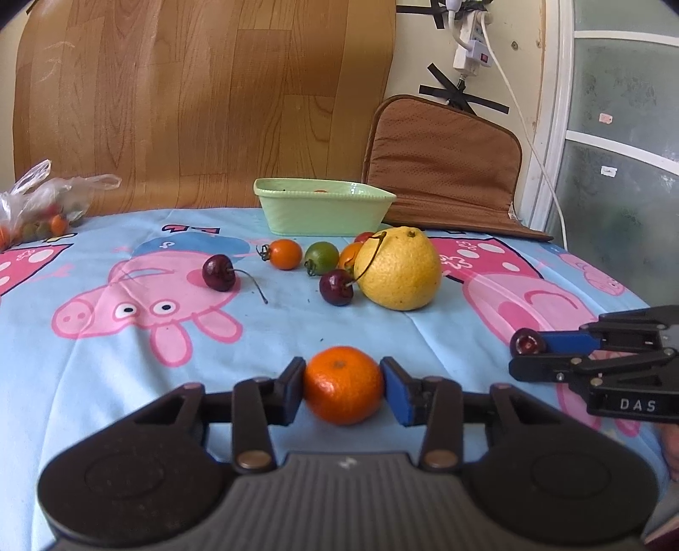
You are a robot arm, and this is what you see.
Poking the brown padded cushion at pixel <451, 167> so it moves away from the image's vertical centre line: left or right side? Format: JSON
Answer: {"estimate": "left"}
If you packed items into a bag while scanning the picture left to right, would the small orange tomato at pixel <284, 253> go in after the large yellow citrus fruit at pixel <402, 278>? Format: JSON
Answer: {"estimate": "no"}
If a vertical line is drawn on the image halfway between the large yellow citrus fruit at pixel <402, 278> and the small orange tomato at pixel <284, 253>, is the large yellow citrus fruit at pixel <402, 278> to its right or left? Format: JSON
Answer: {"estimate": "right"}
